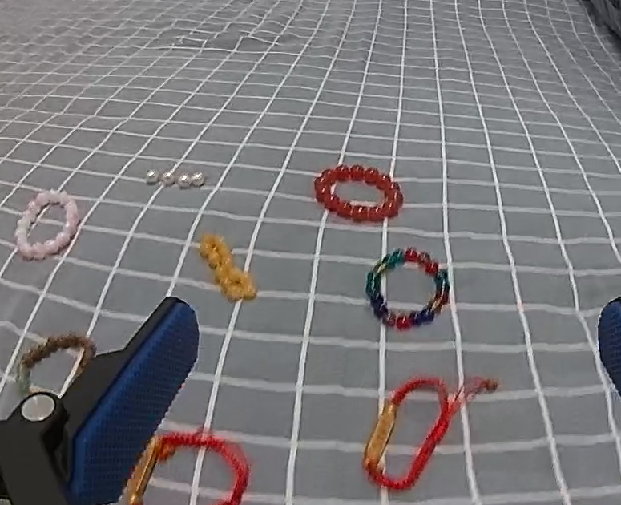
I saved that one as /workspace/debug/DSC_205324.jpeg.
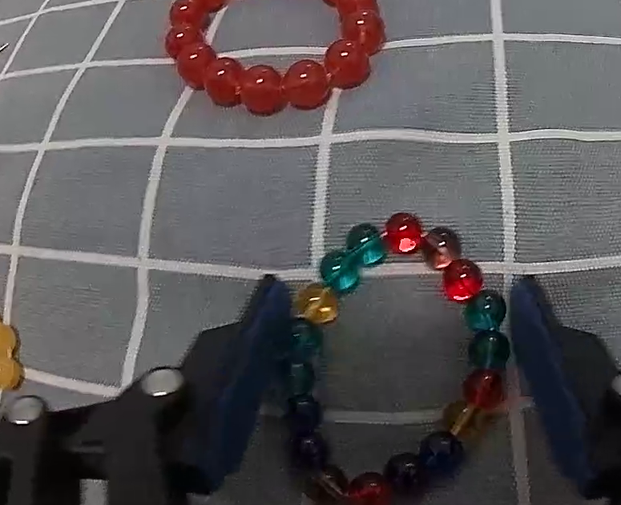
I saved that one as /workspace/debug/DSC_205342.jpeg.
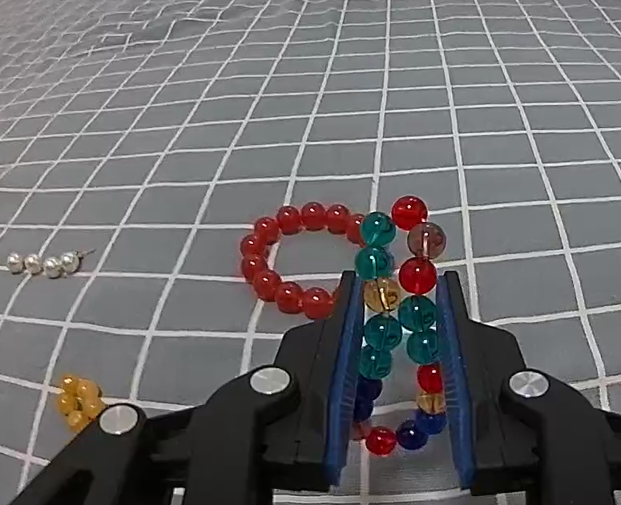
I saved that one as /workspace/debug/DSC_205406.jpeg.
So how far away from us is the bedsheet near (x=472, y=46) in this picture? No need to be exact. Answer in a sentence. In camera coordinates, the bedsheet near (x=472, y=46) has a depth of 398mm.
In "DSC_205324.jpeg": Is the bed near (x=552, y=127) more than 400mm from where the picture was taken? Yes.
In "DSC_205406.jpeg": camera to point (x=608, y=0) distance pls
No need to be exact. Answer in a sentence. Looking through the camera, point (x=608, y=0) is about 449mm away.
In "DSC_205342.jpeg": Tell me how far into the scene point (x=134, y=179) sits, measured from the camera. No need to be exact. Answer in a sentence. In camera coordinates, point (x=134, y=179) has a depth of 139mm.
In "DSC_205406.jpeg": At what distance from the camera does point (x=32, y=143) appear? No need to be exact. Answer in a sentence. The distance from the camera to point (x=32, y=143) is 372mm.
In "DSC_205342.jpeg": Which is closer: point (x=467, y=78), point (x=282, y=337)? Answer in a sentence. Of point (x=467, y=78) and point (x=282, y=337), the shallower in depth is point (x=282, y=337).
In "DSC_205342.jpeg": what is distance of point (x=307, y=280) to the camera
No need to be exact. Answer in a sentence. Point (x=307, y=280) sits 120mm from the camera.
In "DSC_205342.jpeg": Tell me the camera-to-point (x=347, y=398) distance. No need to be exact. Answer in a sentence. The z-distance from the camera to point (x=347, y=398) is 110mm.
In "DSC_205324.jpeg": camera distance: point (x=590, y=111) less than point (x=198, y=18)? Yes.
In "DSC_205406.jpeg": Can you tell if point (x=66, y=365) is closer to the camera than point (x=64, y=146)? Yes.
